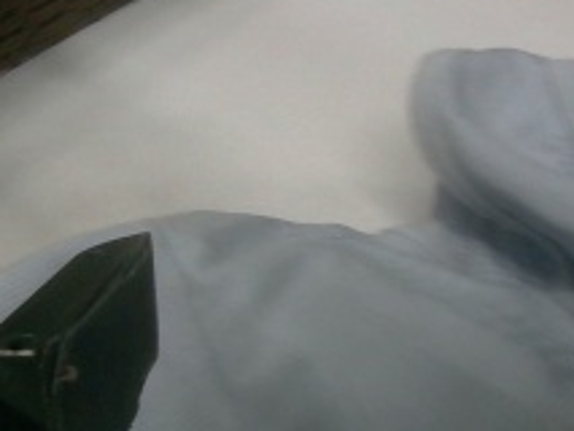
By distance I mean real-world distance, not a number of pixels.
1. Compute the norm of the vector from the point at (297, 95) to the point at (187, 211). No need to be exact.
4 inches
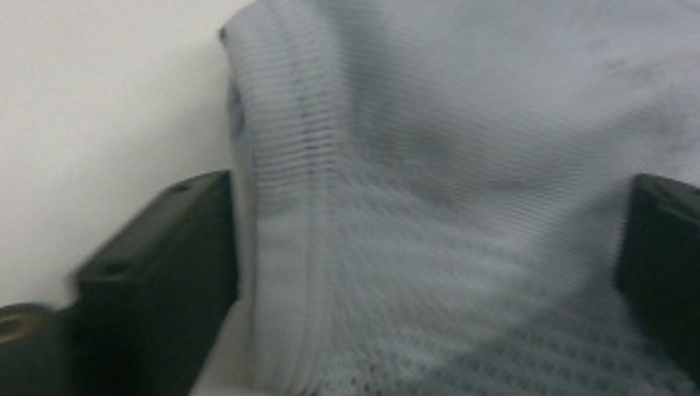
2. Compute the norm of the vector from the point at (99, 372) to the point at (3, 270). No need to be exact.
3 inches
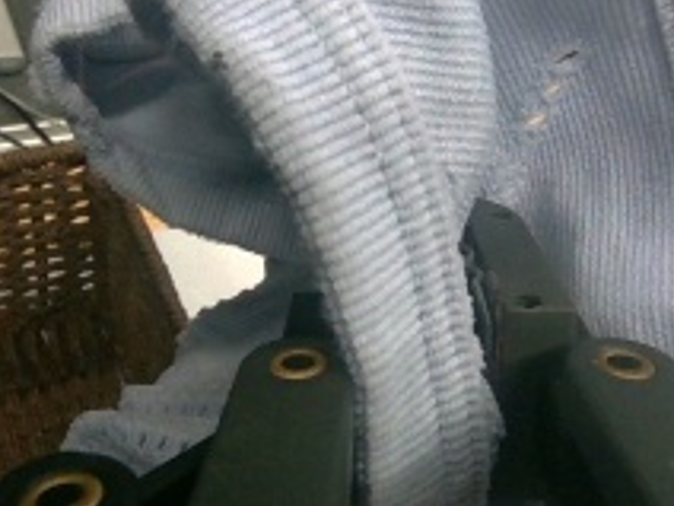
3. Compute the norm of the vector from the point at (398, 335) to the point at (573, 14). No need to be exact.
2 inches
